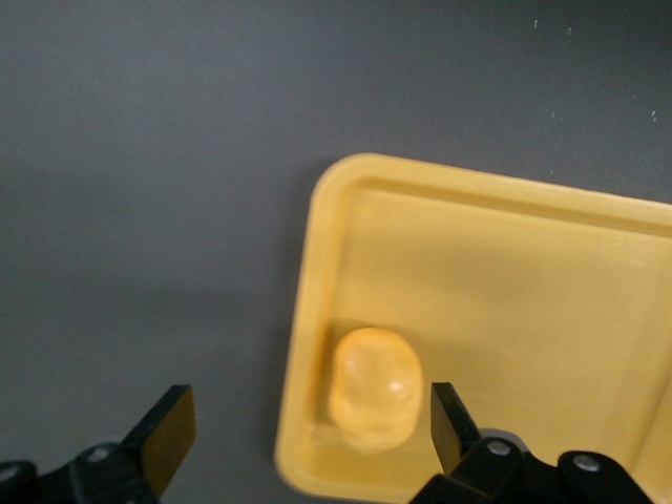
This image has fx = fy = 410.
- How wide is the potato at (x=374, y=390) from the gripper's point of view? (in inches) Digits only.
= 2.6
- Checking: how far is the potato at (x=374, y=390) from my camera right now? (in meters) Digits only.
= 0.270
